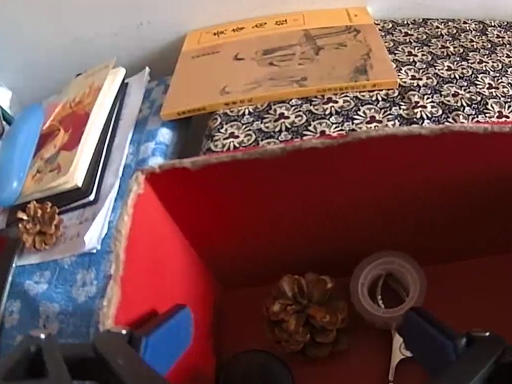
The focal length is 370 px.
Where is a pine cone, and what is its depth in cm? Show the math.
Position in the image: (306, 313)
Endpoints: (297, 352), (317, 273)
Span in pixels = √((317 - 297)² + (352 - 273)²) = 81 px
Physical span ≈ 4.4 cm
Distance = focal length · physical span / span in pixels = 370 · 4.4 / 81 = 20.1 cm
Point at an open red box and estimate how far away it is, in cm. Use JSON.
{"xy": [167, 248], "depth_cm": 16.7}
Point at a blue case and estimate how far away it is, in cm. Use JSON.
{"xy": [12, 156], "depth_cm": 32.6}
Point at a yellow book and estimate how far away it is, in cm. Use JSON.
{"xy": [281, 61], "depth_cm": 37.9}
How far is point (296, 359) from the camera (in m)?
0.21
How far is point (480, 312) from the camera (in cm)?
21.2
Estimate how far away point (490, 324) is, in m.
0.21
